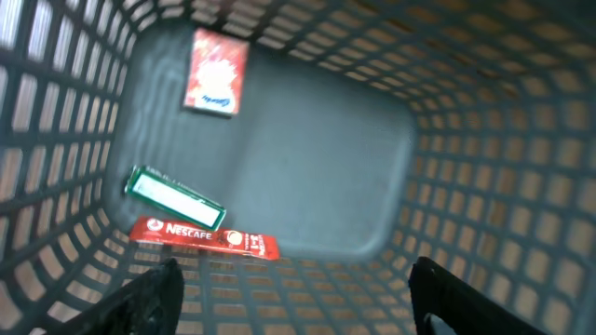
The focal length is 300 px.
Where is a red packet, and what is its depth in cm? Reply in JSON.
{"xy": [172, 233], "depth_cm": 30.6}
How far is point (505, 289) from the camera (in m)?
0.28
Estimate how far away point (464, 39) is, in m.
0.23
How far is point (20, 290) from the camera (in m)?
0.16
